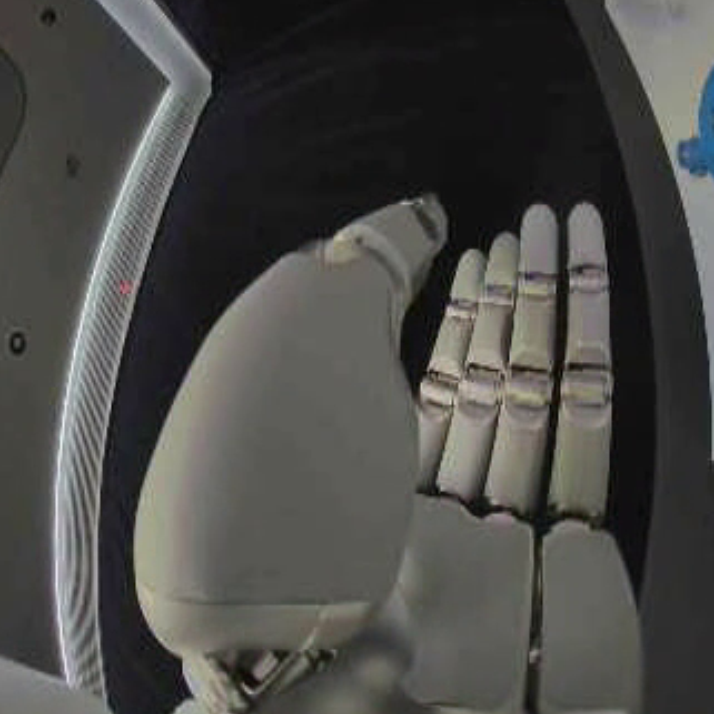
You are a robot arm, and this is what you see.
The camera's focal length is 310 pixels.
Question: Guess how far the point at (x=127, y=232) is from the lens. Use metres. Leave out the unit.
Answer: 1.209

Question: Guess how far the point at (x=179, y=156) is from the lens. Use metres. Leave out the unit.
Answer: 1.359

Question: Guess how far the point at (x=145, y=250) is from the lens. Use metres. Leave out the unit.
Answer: 1.258

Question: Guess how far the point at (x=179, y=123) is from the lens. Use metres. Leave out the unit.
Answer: 1.360

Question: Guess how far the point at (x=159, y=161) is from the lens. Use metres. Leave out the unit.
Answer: 1.296

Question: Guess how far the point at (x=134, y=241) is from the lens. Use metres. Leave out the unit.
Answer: 1.227

